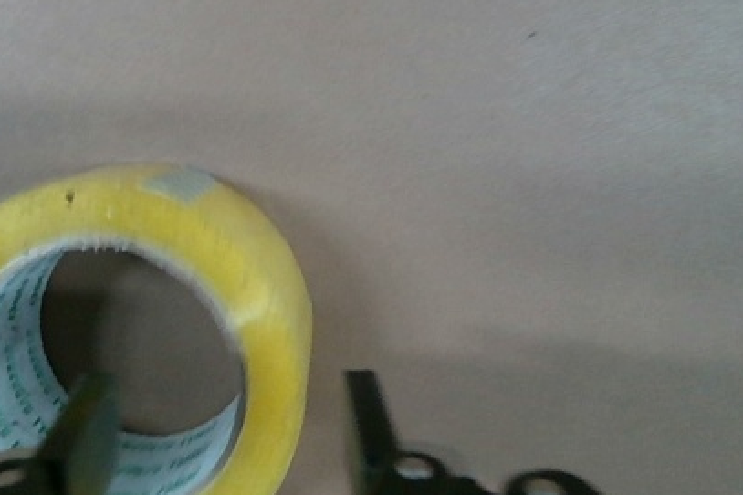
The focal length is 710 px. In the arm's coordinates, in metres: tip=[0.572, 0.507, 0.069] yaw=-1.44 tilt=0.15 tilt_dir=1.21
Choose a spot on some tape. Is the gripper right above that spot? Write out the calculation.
Tape: at (188, 490)
Spot straight below the gripper: (236, 387)
Offset right in the picture ≈ -0.013 m
Offset up in the picture ≈ -0.028 m
Picture right, in the arm's axes = (cos(yaw), sin(yaw)) = (cos(-1.44), sin(-1.44)) = (0.130, -0.991)
Picture up, in the arm's axes = (-sin(yaw), cos(yaw)) = (0.991, 0.130)
Move = offset right · picture right + offset up · picture up = -0.013 · (0.130, -0.991) + (-0.028) · (0.991, 0.130) = (-0.029, 0.009) m
Target = tip + move = (0.572, 0.507) + (-0.029, 0.009) = (0.543, 0.516) m
Length of the move = √((-0.029)² + 0.009²) = 0.030 m
Lined up (within 0.02 m)? 0.030 ≥ 0.02, so no
